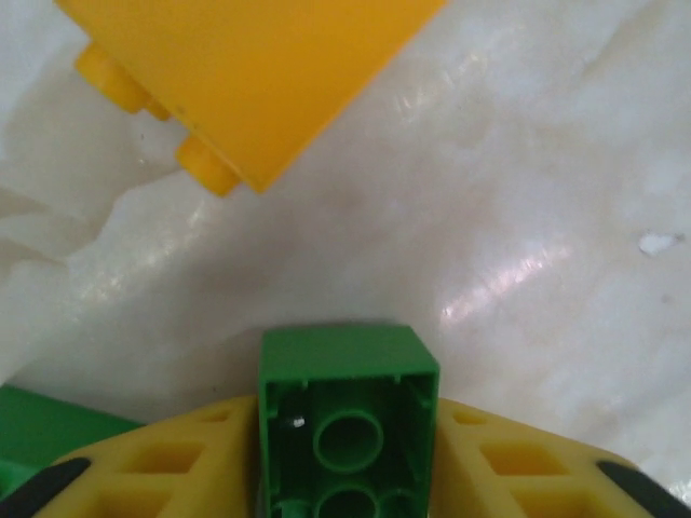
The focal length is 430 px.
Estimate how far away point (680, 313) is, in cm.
10.6
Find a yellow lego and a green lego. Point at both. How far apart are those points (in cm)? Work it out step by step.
Yellow lego: at (255, 75), depth ≈ 5.1 cm
Green lego: at (349, 391), depth ≈ 8.0 cm
Offset across the image ≈ 4.9 cm
Depth offset = 8.0 - 5.1 = 2.9 cm
Total distance = √(offset across the image² + depth offset²) = √(4.9² + 2.9²) = 5.7 cm
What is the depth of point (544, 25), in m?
0.084
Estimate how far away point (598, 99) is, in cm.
9.0
